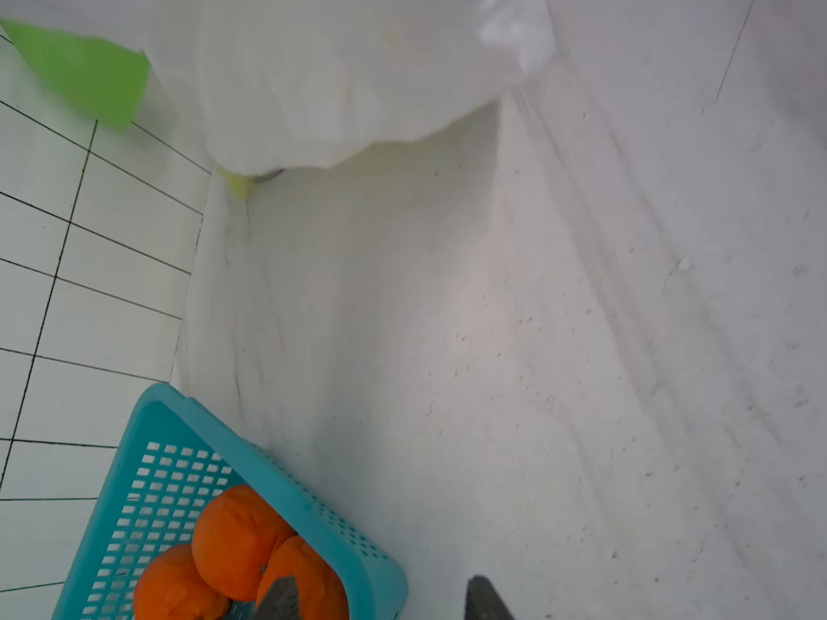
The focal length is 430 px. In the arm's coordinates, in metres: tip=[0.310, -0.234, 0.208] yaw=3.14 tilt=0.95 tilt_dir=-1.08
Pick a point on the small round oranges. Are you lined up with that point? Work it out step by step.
Small round oranges: pixel (233, 544)
Spot straight below the gripper: (556, 542)
Error right in the picture ≈ -0.196 m
Error up in the picture ≈ -0.004 m
Picture right, in the arm's axes = (cos(yaw), sin(yaw)) = (cos(3.14), sin(3.14)) = (-1.000, 0.002)
Picture up, in the arm's axes = (-sin(yaw), cos(yaw)) = (-0.002, -1.000)
Move = error right * picture right + error up * picture up = -0.196 * (-1.000, 0.002) + (-0.004) * (-0.002, -1.000) = (0.196, 0.004) m
Goal = tip + move = (0.310, -0.234) + (0.196, 0.004) = (0.506, -0.230) m
Length of the move = sqrt(0.196^2 + 0.004^2) = 0.196 m
Lined up (within 0.02 m)? 0.196 >= 0.02, so no
